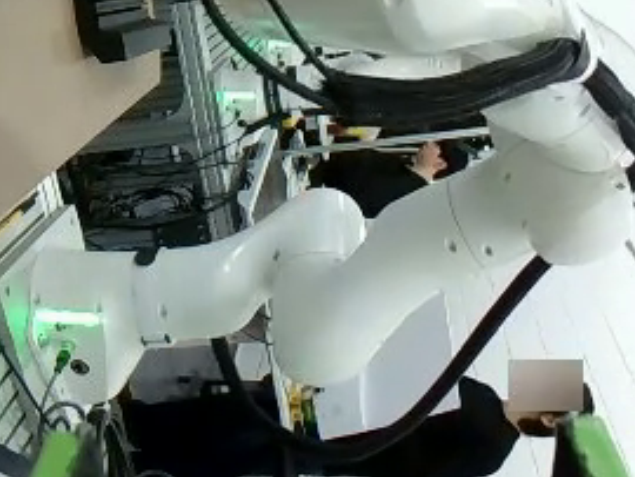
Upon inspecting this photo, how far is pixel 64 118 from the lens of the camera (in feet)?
2.59

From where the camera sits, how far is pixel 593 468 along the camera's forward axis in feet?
0.40

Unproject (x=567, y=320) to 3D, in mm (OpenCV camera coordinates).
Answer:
(1144, 387, 3773)

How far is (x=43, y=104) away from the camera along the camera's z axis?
74.0 centimetres

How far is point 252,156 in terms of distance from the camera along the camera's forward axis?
2.16 meters

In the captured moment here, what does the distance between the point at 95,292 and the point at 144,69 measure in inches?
11.33

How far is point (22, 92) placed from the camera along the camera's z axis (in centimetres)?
70.1

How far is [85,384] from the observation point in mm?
1009

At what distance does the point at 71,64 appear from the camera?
0.81 metres

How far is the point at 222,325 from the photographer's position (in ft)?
3.17

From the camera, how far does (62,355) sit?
3.165 feet

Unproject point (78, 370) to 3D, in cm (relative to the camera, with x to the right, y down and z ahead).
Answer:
(-29.2, 16.4, 101.0)

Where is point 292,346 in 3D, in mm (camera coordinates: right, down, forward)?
(-27, 116, 907)
